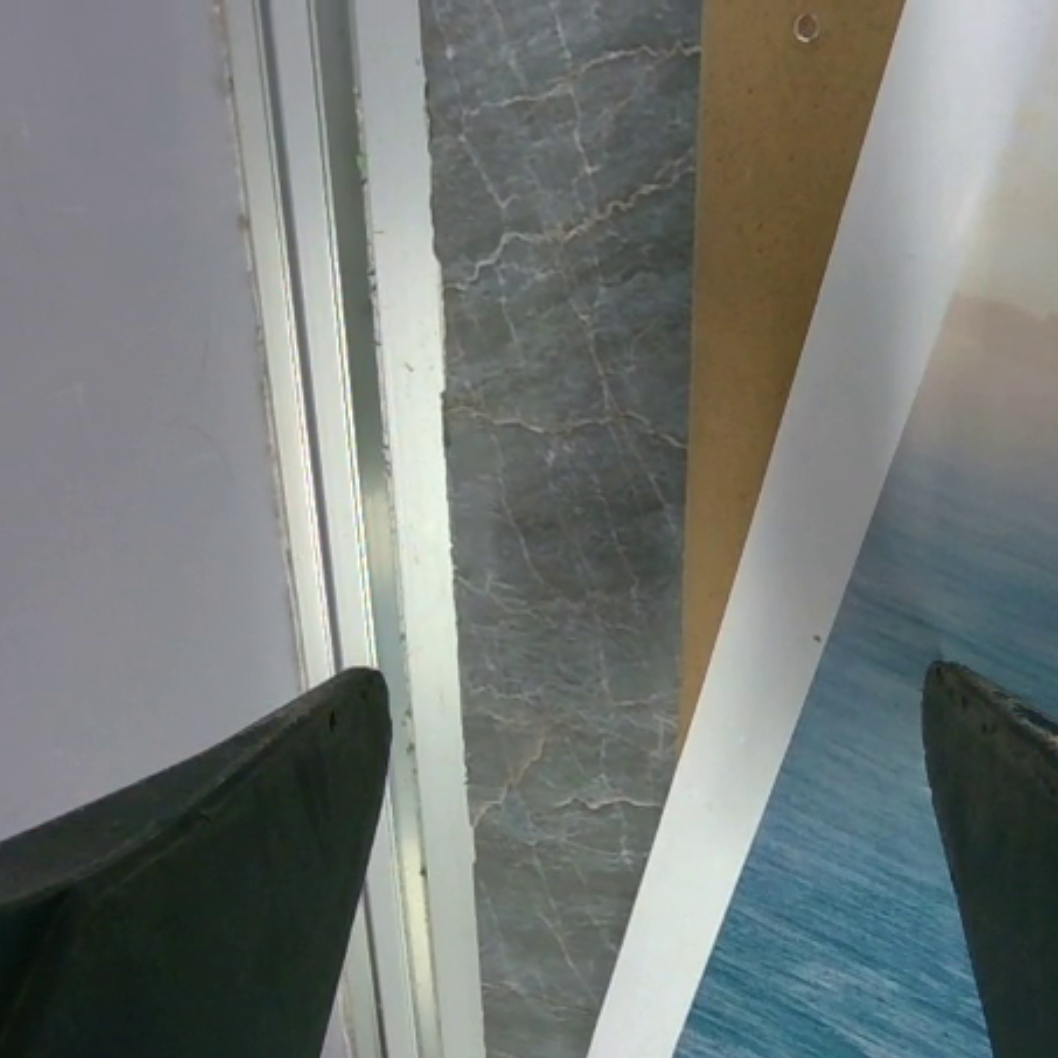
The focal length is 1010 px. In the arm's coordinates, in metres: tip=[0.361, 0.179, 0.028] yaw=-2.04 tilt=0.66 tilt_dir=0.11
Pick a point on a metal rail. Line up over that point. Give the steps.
Metal rail: at (365, 351)
Going straight down, the gripper lands at: (703, 639)
Error right in the image ≈ -0.072 m
Error up in the image ≈ 0.042 m
Image right, in the arm's axes = (cos(yaw), sin(yaw)) = (cos(-2.04), sin(-2.04)) = (-0.452, -0.892)
Image up, in the arm's axes = (-sin(yaw), cos(yaw)) = (0.892, -0.452)
Move = error right · image right + error up · image up = -0.072 · (-0.452, -0.892) + 0.042 · (0.892, -0.452) = (0.070, 0.045) m
New position = tip + move = (0.361, 0.179) + (0.070, 0.045) = (0.431, 0.224) m
Distance to move = √(0.070² + 0.045²) = 0.083 m
Already lined up (within 0.02 m)? 0.083 ≥ 0.02, so no
